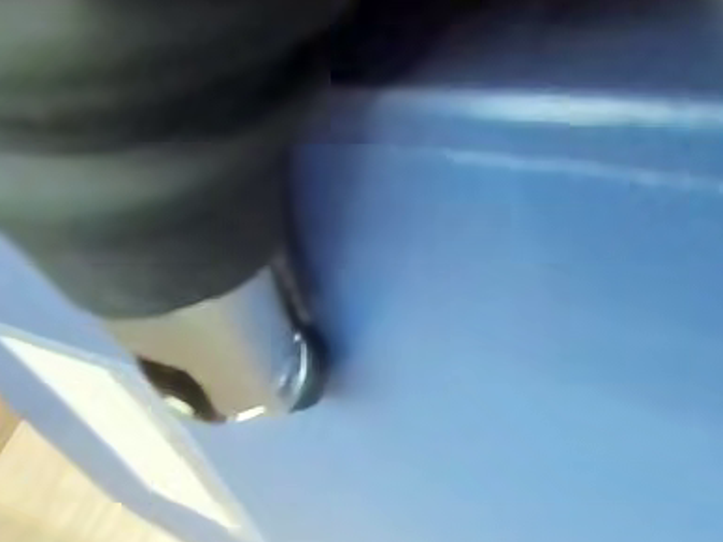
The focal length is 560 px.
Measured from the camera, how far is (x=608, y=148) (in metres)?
0.05

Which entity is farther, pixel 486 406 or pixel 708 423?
pixel 486 406

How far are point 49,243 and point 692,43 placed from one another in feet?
0.22

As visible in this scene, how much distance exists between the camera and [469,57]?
5.9 cm

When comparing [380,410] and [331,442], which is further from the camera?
[331,442]

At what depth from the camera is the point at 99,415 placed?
0.18m

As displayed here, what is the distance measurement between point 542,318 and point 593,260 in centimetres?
1.2

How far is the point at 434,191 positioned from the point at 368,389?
0.05 m

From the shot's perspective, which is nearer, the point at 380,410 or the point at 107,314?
the point at 107,314

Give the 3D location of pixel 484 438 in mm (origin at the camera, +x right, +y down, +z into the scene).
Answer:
(20, 27, 92)

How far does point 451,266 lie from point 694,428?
0.122 ft

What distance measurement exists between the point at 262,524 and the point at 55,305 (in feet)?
0.29

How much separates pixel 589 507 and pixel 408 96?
7.4cm

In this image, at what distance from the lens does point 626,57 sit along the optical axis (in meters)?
0.05

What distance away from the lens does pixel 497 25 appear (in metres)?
0.06

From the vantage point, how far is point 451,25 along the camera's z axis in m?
0.07

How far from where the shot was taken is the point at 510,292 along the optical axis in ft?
0.22

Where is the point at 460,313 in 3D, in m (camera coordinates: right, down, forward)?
(0.013, 0.006, 0.075)

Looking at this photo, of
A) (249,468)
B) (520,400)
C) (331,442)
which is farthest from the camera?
(249,468)

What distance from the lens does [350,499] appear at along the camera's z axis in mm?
147

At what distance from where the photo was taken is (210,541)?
8.06 inches

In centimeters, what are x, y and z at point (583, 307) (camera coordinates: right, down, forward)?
(2.6, 0.4, 6.4)

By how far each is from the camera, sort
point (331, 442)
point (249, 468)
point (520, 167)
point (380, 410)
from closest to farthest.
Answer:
1. point (520, 167)
2. point (380, 410)
3. point (331, 442)
4. point (249, 468)
